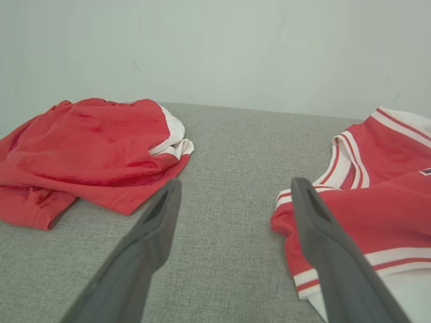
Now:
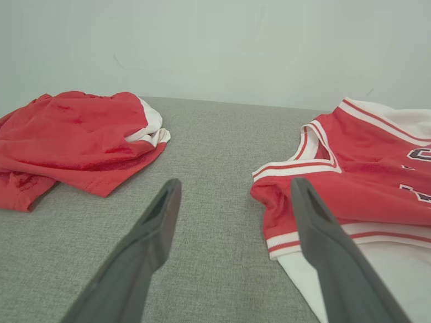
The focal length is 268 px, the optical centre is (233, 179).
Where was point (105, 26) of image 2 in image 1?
[124, 30]
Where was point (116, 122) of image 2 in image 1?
[137, 132]
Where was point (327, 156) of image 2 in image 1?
[360, 171]
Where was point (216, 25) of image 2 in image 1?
[237, 28]
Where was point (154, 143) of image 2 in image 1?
[178, 155]
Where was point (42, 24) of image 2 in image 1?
[61, 28]
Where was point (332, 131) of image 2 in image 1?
[364, 143]
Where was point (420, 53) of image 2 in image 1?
out of view
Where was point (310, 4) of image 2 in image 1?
[336, 6]
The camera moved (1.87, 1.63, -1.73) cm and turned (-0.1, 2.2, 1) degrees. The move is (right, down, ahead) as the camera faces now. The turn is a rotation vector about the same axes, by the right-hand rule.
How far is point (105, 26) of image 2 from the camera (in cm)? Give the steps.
In image 1: (124, 30)
Lens distortion: small
With the camera's turn undone = (124, 30) rotated by (0.1, -2.2, -1) degrees = (109, 29)
Disparity in x = 109 - 105 = 4 px, too small to triangulate
Depth ≈ 58.1 cm
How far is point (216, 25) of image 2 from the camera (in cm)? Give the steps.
In image 1: (237, 28)
Lens distortion: small
With the camera's turn undone = (237, 28) rotated by (0.1, -2.2, -1) degrees = (224, 27)
Disparity in x = 224 - 216 = 8 px, too small to triangulate
Depth ≈ 56.7 cm
